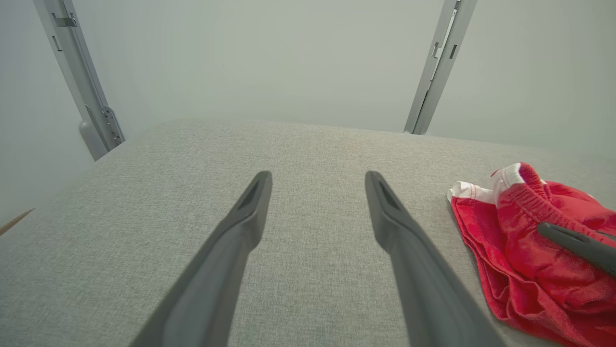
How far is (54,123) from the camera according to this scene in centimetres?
54.7

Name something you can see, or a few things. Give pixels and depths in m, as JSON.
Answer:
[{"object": "garment", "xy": [520, 260], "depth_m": 0.186}]

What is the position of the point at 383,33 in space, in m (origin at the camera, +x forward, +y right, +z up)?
(0.581, 0.193, 0.358)

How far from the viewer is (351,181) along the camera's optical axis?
29.4 cm

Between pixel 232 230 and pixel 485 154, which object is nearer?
pixel 232 230

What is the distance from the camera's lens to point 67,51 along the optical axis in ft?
1.99

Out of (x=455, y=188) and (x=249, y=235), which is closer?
(x=249, y=235)

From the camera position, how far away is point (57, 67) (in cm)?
53.5

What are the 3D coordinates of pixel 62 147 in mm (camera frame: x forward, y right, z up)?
(577, -631, 65)

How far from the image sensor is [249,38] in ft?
1.99

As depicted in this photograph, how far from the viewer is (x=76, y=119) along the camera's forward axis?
606 millimetres

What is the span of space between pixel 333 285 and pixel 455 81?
689 millimetres

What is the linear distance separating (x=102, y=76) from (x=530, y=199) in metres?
1.00

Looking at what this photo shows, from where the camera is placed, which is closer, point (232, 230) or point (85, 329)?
point (232, 230)

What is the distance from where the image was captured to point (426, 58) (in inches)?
24.08

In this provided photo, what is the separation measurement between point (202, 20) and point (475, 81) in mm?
756

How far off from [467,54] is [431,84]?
0.357 ft

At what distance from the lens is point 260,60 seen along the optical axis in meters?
0.64
